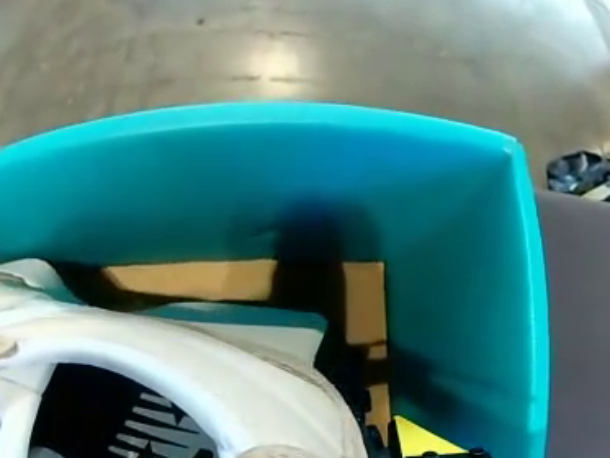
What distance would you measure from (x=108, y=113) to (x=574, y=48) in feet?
8.18

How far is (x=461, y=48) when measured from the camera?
129.7 cm

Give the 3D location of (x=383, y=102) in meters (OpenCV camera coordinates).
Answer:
(0.262, -0.466, 1.165)

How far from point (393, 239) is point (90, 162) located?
14.0 cm

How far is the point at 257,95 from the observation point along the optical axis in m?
1.13

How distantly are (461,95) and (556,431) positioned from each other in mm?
1312

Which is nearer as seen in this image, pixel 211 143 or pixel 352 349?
pixel 211 143

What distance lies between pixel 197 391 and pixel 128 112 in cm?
128.1

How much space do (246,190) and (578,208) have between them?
312 mm

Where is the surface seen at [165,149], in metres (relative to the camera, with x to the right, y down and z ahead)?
(-0.039, -0.023, 0.090)

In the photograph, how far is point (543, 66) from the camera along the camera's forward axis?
1362 millimetres

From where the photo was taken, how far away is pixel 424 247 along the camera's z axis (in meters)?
0.16

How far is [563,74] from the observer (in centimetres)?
137.7

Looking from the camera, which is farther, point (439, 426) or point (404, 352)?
point (404, 352)

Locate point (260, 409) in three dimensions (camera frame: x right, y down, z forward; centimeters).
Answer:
(-1.0, 3.7, 6.5)

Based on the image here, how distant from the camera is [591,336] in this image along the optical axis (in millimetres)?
228

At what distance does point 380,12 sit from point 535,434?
162.1 centimetres

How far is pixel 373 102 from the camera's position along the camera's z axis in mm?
1161

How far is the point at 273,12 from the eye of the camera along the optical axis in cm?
123.9

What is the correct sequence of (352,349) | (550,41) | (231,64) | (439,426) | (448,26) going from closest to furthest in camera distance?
(439,426)
(352,349)
(231,64)
(448,26)
(550,41)

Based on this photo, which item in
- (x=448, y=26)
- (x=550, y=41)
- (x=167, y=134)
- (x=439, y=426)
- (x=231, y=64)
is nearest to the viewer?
(x=167, y=134)

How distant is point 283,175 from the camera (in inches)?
4.33
